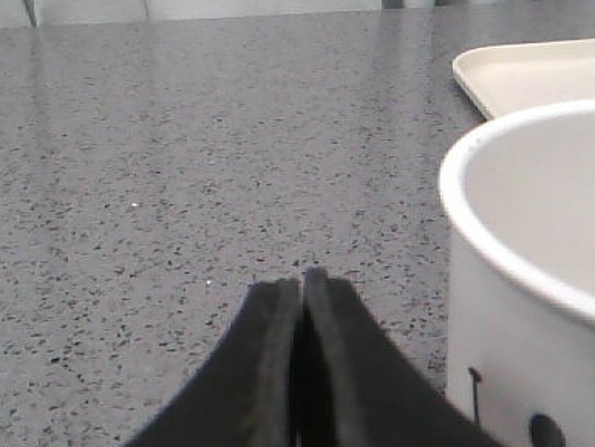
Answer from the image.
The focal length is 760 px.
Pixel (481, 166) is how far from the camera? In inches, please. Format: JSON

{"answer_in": 6.2}

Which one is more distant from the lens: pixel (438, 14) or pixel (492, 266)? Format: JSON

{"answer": "pixel (438, 14)"}

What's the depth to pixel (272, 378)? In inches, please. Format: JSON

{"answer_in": 3.5}

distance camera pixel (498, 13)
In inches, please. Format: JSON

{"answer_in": 22.4}

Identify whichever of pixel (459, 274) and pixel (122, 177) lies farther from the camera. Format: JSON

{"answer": "pixel (122, 177)"}

